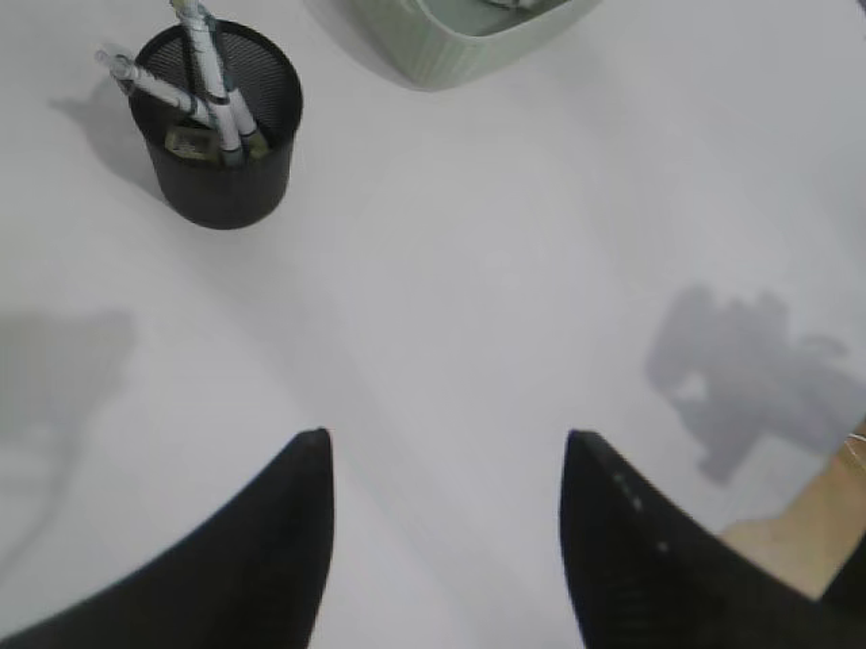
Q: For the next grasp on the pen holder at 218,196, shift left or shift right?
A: left
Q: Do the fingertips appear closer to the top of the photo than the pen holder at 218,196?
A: no
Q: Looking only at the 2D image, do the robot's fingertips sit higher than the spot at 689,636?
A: yes
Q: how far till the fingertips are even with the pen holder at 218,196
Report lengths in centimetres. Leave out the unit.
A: 25.1
